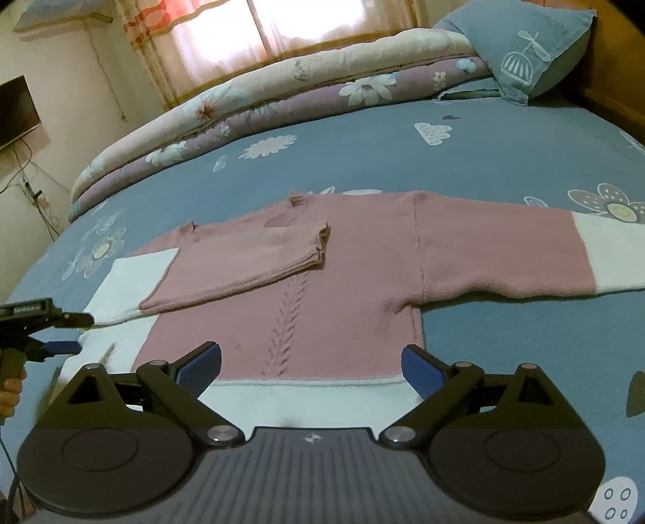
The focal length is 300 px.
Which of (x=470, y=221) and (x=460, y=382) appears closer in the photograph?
(x=460, y=382)

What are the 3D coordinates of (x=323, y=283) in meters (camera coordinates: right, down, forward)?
(0.010, 0.007, 0.273)

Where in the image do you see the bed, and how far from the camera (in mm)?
(503, 161), 353 mm

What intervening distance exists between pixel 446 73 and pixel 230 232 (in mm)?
736

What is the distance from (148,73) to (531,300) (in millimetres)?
2904

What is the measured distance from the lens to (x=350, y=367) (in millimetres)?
202

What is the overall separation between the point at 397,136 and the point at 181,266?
0.444 meters

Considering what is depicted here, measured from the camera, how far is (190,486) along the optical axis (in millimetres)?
39

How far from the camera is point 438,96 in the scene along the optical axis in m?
0.682

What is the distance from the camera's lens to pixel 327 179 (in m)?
0.447

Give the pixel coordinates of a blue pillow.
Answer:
[524, 53]

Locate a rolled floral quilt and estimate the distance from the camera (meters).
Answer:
(262, 108), 0.801 meters

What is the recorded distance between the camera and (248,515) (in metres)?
0.035

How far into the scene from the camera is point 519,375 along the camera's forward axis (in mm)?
72

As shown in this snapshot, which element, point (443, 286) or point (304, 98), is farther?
point (304, 98)

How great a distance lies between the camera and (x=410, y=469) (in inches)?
1.78

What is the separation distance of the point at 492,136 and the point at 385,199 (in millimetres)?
296

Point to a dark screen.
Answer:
[15, 108]

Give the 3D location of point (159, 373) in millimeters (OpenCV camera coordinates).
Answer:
(-47, 30, 81)

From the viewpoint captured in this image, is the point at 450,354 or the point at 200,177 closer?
the point at 450,354

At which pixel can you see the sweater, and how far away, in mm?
(322,282), 274 mm

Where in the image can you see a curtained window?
[281,28]

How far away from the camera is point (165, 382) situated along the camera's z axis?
77mm
